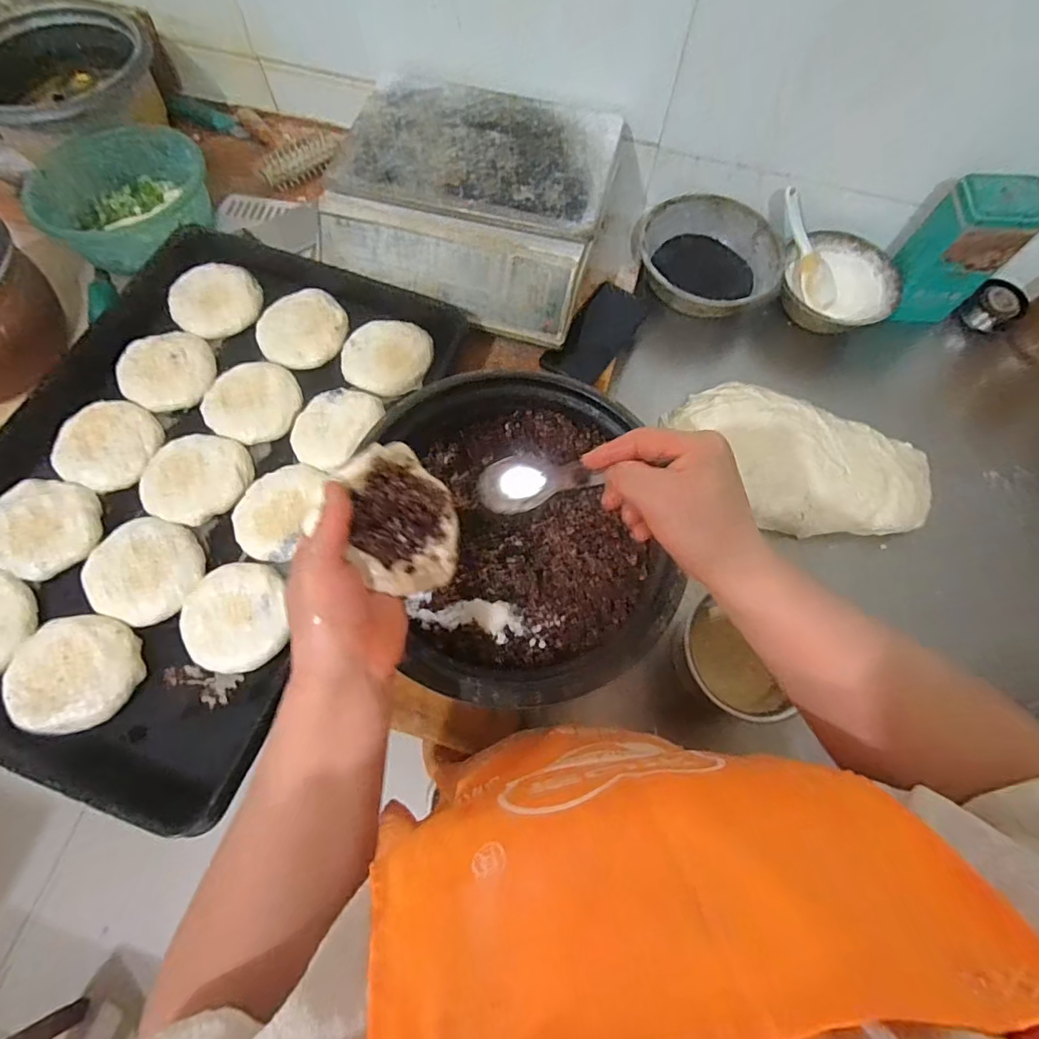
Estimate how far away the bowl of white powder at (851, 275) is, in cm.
70.7
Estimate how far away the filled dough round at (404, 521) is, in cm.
37.5
